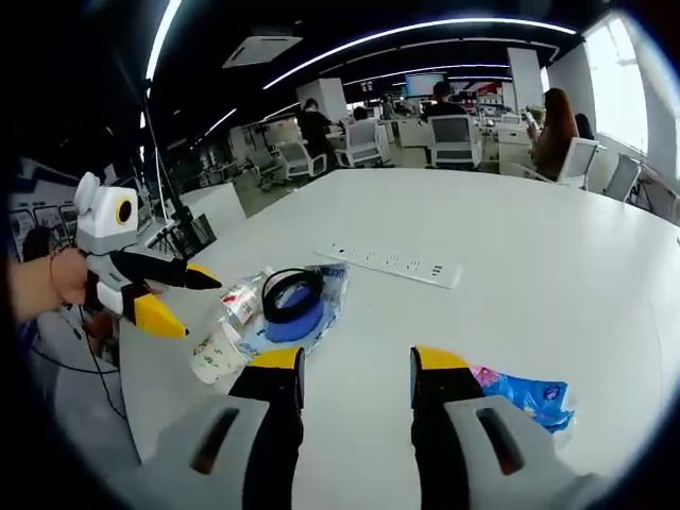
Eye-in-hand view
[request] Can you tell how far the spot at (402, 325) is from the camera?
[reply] 28.2 centimetres
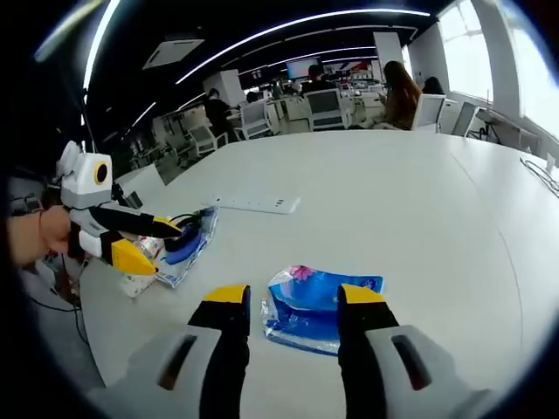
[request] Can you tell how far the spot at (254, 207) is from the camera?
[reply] 42.4 centimetres
